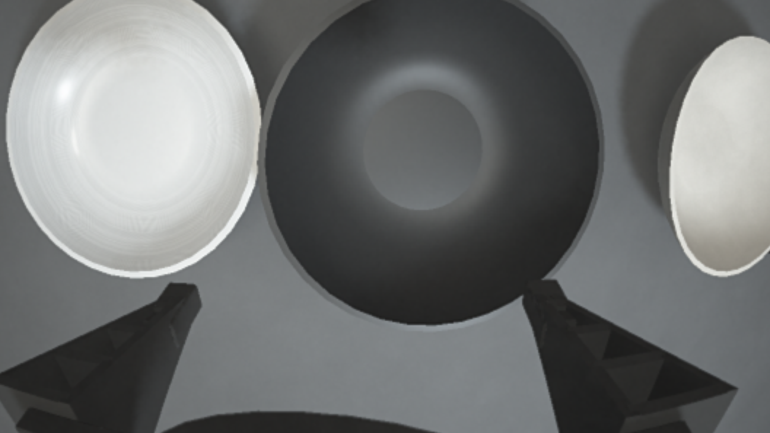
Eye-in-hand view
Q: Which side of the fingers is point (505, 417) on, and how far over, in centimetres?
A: From here, 8.4 cm right.
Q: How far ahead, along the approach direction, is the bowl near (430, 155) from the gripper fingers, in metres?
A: About 0.118 m.
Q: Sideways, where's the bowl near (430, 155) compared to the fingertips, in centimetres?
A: Probably 2.8 cm right.
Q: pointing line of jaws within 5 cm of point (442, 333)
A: No
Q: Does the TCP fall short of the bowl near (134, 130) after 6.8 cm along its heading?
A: Yes
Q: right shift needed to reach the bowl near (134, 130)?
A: No
